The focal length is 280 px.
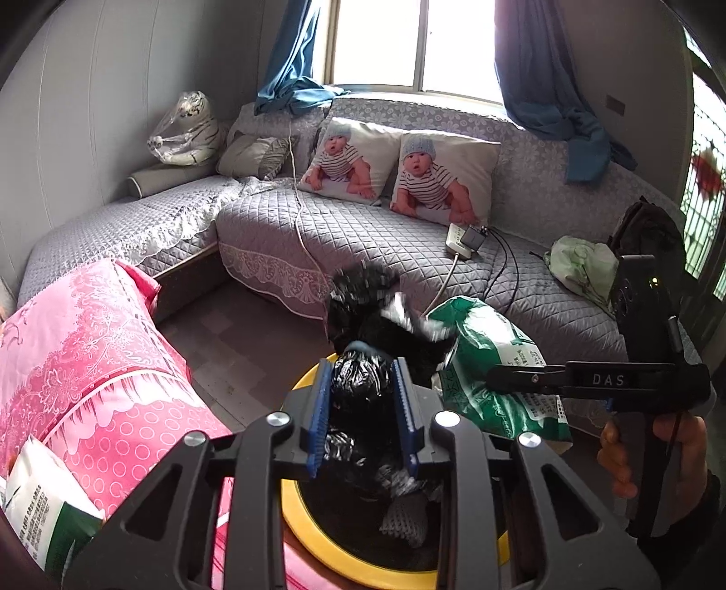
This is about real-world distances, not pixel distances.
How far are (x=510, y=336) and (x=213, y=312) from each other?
3.901 feet

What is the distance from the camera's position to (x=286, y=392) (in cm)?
83.4

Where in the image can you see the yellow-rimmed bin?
(318, 540)

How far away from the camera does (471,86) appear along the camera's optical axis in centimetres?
124.0

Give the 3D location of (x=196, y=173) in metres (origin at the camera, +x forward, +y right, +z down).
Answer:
(1.405, -1.050, -0.762)

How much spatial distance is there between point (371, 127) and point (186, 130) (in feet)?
3.859

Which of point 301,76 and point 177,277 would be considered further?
point 301,76

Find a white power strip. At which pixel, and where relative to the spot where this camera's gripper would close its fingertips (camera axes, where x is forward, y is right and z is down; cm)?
[456,236], offset (65.1, 27.5, -20.7)

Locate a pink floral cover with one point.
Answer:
(91, 364)

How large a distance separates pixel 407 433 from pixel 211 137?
201.8 cm

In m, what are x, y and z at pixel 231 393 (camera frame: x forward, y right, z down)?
(0.808, -0.434, 0.324)

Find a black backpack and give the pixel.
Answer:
(649, 231)

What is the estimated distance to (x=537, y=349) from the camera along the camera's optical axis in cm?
18.9

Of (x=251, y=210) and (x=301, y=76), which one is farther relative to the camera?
(x=301, y=76)

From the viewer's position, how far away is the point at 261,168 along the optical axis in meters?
1.300

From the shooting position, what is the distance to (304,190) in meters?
1.163

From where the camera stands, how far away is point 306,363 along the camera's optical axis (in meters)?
0.929

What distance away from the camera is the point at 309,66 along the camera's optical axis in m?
1.375

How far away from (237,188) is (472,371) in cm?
133.5

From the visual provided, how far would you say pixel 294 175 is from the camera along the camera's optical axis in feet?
4.383

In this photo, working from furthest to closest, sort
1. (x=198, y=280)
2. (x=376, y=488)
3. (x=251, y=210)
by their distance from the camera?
(x=198, y=280), (x=251, y=210), (x=376, y=488)

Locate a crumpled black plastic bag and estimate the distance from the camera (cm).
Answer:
(363, 385), 11.0 cm
